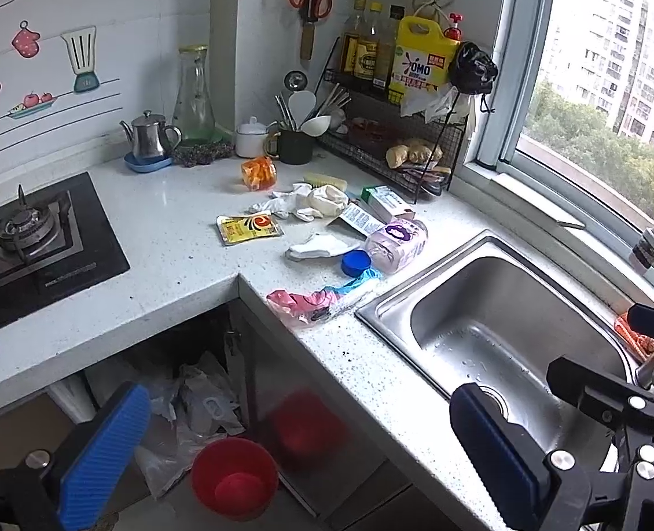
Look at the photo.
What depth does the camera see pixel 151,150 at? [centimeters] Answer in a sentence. The distance from the camera to pixel 151,150 is 66.8 cm.
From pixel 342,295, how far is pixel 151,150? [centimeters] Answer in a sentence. Taking depth into account, pixel 342,295 and pixel 151,150 are 54.3 cm apart.
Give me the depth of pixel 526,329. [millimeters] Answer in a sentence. Along the camera's viewing axis, pixel 526,329 is 615 mm out.
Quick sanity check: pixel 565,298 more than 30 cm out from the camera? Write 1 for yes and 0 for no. 1
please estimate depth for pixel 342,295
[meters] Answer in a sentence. In camera coordinates, pixel 342,295 has a depth of 0.430 m.
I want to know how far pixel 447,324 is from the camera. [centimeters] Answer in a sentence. Pixel 447,324 lies at roughly 67.3 cm from the camera.
